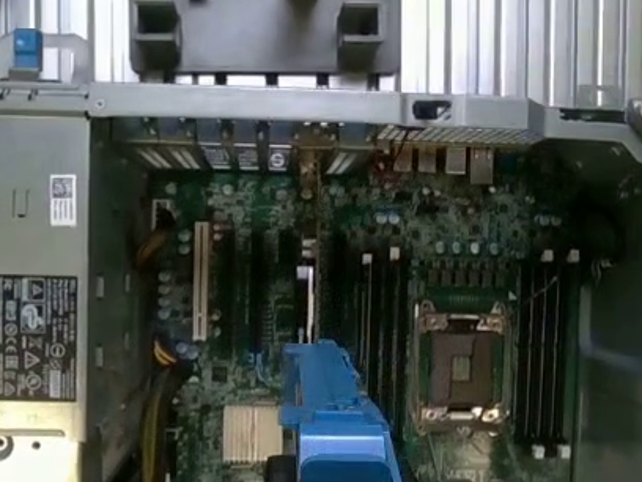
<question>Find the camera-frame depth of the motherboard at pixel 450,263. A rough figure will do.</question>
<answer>474 mm</answer>
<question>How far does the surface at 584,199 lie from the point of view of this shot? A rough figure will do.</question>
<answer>478 mm</answer>
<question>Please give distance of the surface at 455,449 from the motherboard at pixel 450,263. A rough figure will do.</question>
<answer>143 mm</answer>
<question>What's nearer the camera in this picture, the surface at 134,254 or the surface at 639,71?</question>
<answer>The surface at 134,254</answer>
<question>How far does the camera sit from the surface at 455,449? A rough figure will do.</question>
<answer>471 mm</answer>
